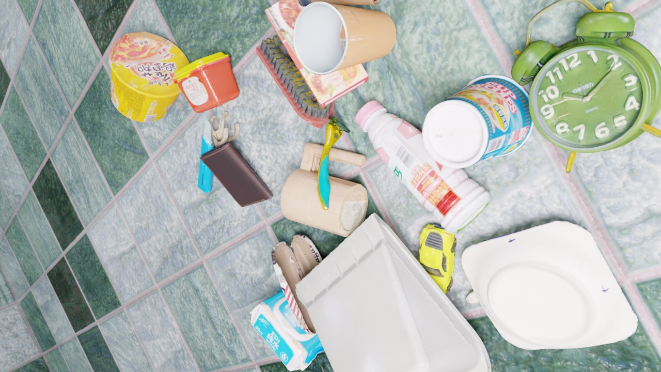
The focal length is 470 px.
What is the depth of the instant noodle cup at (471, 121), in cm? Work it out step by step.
Edges: (422, 125), (533, 125)
Physical span across the view ≈ 12.0 cm
Span in the image = 533 - 422 = 111 px
Distance = focal length * physical span / span in the image = 470 * 12.0 / 111 = 50.8 cm
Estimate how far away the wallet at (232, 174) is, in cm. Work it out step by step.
Edges: (214, 147), (259, 202)
Physical span across the view ≈ 12.4 cm
Span in the image = sqrt((259 - 214)^2 + (202 - 147)^2) = 71 px
Distance = focal length * physical span / span in the image = 470 * 12.4 / 71 = 82.1 cm
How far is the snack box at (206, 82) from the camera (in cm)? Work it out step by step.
Edges: (173, 80), (230, 58)
Physical span across the view ≈ 10.2 cm
Span in the image = sqrt((230 - 173)^2 + (80 - 58)^2) = 61 px
Distance = focal length * physical span / span in the image = 470 * 10.2 / 61 = 78.6 cm
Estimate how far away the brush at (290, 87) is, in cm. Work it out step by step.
Edges: (261, 42), (327, 122)
Physical span across the view ≈ 15.0 cm
Span in the image = sqrt((327 - 261)^2 + (122 - 42)^2) = 104 px
Distance = focal length * physical span / span in the image = 470 * 15.0 / 104 = 67.8 cm
